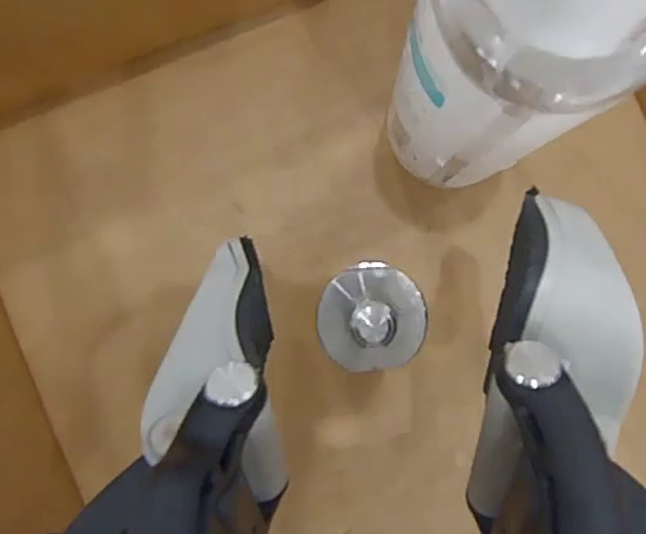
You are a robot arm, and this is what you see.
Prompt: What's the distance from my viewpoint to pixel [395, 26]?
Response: Estimated at 17 cm.

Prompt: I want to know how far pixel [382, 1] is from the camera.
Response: Maybe 17 cm.

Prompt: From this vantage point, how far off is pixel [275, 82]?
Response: Somewhere near 17 cm.

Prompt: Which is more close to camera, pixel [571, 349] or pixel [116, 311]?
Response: Pixel [571, 349] is closer.

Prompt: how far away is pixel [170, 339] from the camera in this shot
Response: Roughly 18 cm.

